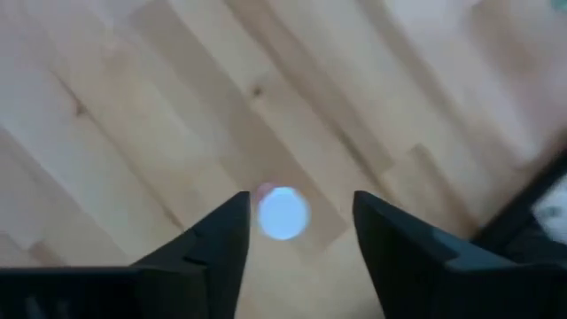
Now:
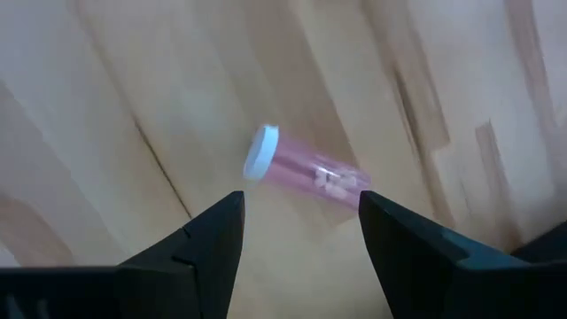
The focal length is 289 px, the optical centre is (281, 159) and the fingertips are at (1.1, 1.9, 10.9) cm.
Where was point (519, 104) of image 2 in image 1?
[438, 123]
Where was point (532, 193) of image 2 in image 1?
[476, 186]
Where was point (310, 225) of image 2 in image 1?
[301, 250]
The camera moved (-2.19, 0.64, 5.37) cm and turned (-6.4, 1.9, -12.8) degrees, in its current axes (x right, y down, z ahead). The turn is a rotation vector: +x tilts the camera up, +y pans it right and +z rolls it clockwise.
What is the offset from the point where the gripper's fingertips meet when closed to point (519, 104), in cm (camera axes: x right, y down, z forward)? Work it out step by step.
In image 1: (438, 123)
Lens distortion: small
Without the rotation = (438, 123) rotated by (6.4, -1.9, 12.8) degrees = (435, 126)
Shift in x = 435 - 519 = -84 px
Pixels from centre = 435 - 281 = 154 px
Depth = (focal length * move right - pixels from centre * move ahead) / shift = (289 * (-2.19) - 154 * 5.37) / (-84) = (-632.91 - 826.98) / (-84) = -1459.89 / (-84) = 17.4 cm
Right of the camera ≈ 14.6 cm
Down from the camera ≈ -3.4 cm
From the fingertips = (right, down, depth) - fingertips = (14.6, -3.4, 17.4) - (1.1, 1.9, 10.9) = (13.5, -5.3, 6.5) cm
Is that point where the fingertips would close? no
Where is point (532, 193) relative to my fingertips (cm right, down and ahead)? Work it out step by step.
In image 1: (476, 186)
Lens distortion: small
Without the rotation = (476, 186) rotated by (6.4, -1.9, 12.8) degrees = (453, 194)
Shift in x = 453 - 532 = -79 px
Pixels from centre = 453 - 281 = 172 px
Depth = (focal length * move right - pixels from centre * move ahead) / shift = (289 * (-2.19) - 172 * 5.37) / (-79) = (-632.91 - 923.64) / (-79) = -1556.55 / (-79) = 19.7 cm
Right of the camera ≈ 17.4 cm
Down from the camera ≈ 2.3 cm
From the fingertips = (right, down, depth) - fingertips = (17.4, 2.3, 19.7) - (1.1, 1.9, 10.9) = (16.3, 0.4, 8.8) cm
Is that point where the fingertips would close? no
